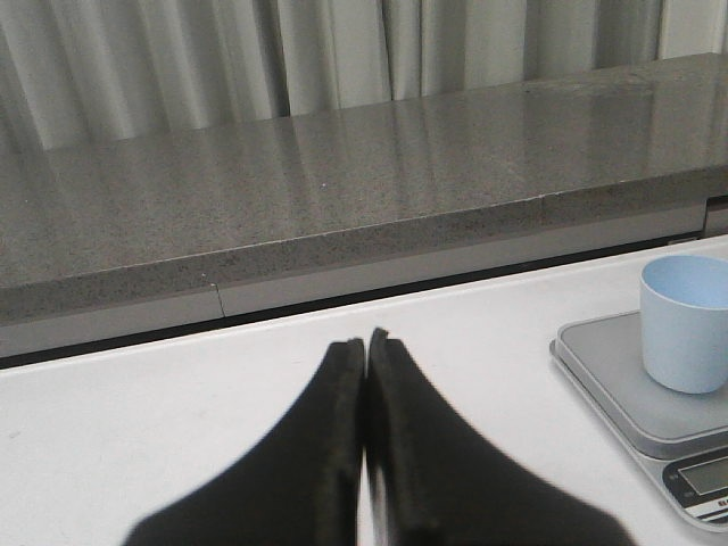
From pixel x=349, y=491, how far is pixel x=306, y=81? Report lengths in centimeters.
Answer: about 114.0 cm
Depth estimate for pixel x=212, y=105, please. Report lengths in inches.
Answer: about 44.6 in
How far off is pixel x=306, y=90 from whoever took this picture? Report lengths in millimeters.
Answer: about 1153 mm
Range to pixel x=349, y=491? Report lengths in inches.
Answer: about 3.0 in
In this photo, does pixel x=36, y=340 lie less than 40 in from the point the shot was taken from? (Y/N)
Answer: Y
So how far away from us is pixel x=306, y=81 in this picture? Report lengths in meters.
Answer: about 1.146 m
